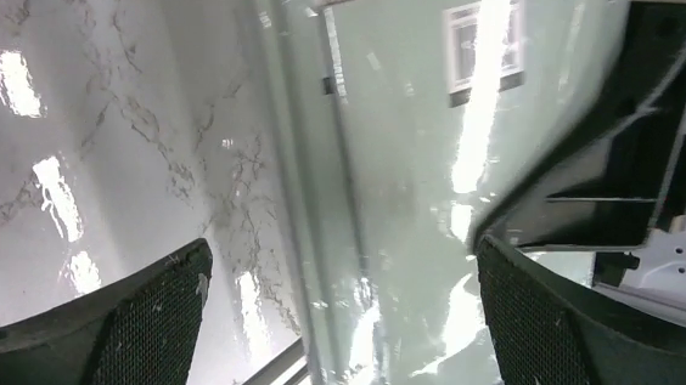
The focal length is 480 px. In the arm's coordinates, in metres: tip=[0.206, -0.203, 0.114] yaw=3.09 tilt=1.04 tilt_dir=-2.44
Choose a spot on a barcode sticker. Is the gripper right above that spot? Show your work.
Barcode sticker: pixel (462, 20)
Spot straight below the gripper: (304, 231)
Gap right in the image ≈ 0.043 m
Gap up in the image ≈ 0.067 m
Image right, in the arm's axes = (cos(yaw), sin(yaw)) = (cos(3.09), sin(3.09)) = (-0.999, 0.052)
Image up, in the arm's axes = (-sin(yaw), cos(yaw)) = (-0.052, -0.999)
Move = gap right · image right + gap up · image up = 0.043 · (-0.999, 0.052) + 0.067 · (-0.052, -0.999) = (-0.046, -0.065) m
New position = tip + move = (0.206, -0.203) + (-0.046, -0.065) = (0.160, -0.268) m
Length of the move = √((-0.046)² + (-0.065)²) = 0.080 m
Lined up (within 0.02 m)? 0.080 ≥ 0.02, so no
